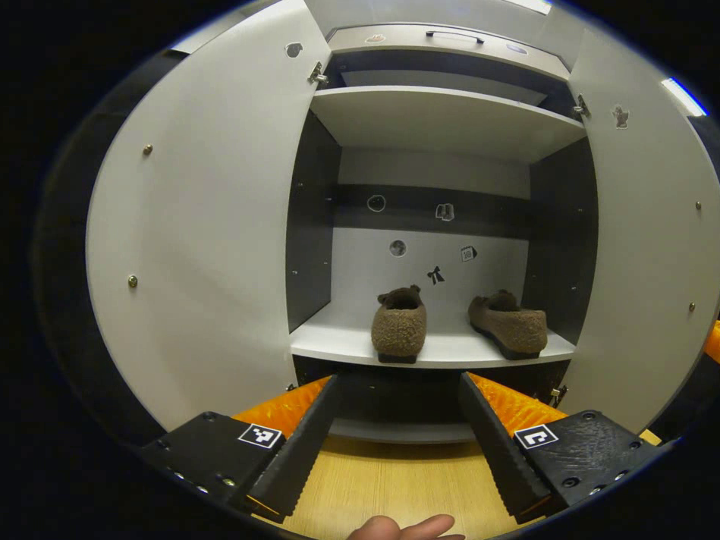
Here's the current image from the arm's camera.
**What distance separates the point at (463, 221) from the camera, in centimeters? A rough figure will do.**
53

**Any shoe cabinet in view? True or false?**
True

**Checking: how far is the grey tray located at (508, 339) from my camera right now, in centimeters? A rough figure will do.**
No grey tray visible

